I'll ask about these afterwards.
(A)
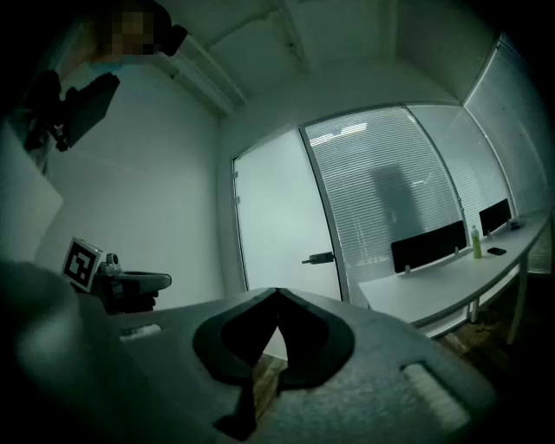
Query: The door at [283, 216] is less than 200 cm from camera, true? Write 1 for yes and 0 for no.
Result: 1
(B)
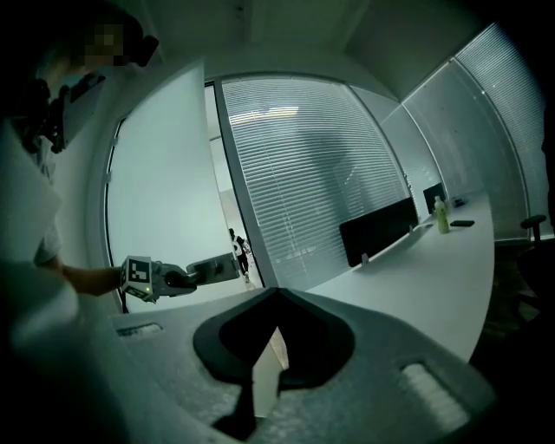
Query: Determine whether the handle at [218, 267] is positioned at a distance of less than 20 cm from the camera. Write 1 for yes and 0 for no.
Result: 0
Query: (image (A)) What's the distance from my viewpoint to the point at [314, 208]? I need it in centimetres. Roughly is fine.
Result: about 104 cm
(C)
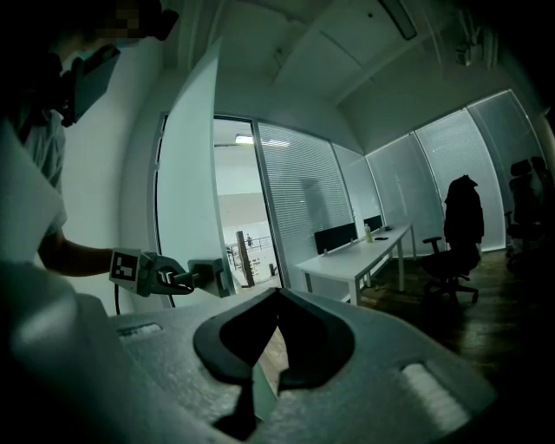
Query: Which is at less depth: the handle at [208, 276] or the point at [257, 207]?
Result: the handle at [208, 276]
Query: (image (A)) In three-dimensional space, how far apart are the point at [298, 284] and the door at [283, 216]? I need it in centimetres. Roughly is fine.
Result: about 60 cm
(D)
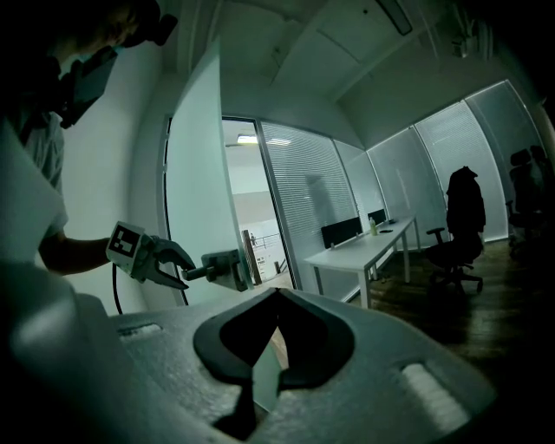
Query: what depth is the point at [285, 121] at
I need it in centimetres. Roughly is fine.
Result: about 136 cm
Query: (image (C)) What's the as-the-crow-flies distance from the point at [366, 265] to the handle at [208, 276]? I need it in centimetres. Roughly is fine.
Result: about 86 cm
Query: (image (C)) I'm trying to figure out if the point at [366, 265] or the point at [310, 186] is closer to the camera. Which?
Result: the point at [366, 265]
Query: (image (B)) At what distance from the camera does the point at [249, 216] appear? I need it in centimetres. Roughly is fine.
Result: about 57 cm
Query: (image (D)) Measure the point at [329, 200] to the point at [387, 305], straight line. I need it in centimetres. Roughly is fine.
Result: about 135 cm
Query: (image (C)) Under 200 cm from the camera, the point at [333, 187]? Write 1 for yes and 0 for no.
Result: 1
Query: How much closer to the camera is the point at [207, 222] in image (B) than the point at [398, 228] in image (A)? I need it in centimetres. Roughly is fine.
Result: 23 cm
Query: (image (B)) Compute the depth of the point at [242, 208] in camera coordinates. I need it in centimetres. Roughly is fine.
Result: about 56 cm
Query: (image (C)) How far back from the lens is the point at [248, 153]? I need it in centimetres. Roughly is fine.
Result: about 309 cm
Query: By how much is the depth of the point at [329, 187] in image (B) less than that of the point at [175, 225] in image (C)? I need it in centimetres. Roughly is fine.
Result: 10 cm
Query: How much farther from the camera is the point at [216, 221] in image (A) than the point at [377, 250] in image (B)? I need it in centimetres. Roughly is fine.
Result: 81 cm
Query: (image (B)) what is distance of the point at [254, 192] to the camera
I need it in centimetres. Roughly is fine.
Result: about 59 cm
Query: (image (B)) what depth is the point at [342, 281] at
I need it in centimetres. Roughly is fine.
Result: about 53 cm
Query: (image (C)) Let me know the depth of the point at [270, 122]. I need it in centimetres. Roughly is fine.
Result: about 127 cm
